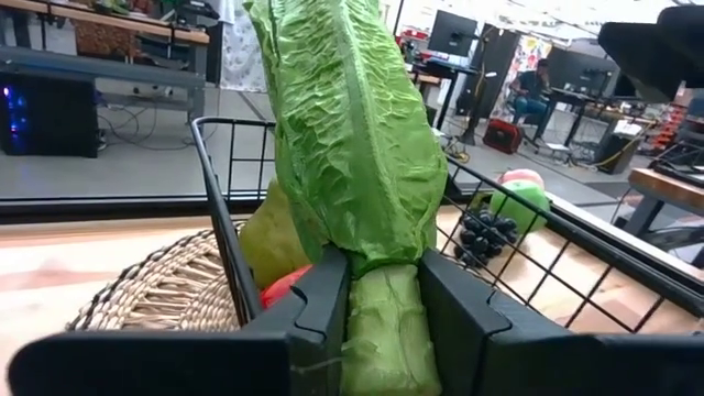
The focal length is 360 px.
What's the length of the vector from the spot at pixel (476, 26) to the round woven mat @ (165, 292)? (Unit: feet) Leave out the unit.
14.3
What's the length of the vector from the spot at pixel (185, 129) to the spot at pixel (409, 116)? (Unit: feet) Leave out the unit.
10.9
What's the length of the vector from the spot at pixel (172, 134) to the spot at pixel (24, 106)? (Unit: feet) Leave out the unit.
2.9
